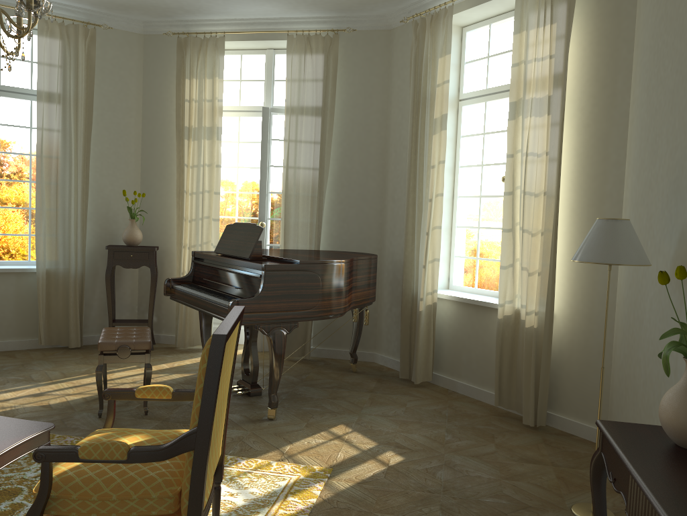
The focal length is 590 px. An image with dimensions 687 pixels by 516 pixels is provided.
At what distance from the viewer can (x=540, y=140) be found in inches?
172

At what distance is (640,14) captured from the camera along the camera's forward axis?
3.89m

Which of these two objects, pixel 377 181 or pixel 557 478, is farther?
pixel 377 181

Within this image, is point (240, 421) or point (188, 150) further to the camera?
point (188, 150)

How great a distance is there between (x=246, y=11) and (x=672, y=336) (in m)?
5.06

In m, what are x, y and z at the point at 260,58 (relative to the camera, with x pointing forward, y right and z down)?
(6.79, -0.95, -2.28)

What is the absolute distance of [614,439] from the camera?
204 cm

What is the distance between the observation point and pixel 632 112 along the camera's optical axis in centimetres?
393

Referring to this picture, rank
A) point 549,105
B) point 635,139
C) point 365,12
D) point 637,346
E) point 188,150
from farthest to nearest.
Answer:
point 188,150 → point 365,12 → point 549,105 → point 635,139 → point 637,346

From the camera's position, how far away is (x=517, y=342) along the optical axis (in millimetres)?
4721

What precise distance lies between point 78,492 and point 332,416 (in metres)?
2.68

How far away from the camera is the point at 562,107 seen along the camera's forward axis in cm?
425

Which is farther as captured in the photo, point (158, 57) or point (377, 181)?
point (158, 57)

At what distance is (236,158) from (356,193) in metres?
1.57

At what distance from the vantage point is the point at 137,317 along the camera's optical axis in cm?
690

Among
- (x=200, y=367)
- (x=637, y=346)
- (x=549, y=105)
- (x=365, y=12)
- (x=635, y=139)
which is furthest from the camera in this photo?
(x=365, y=12)

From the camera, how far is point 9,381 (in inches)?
200

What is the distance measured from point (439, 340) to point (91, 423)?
3026mm

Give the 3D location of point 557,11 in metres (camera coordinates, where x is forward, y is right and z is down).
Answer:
(4.28, 1.54, -1.77)

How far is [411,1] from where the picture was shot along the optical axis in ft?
18.6

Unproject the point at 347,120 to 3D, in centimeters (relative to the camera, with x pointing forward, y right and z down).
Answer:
(631, 4, -146)

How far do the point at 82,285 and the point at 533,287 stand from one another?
4.69 meters

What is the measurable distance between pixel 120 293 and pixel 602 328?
16.6 feet
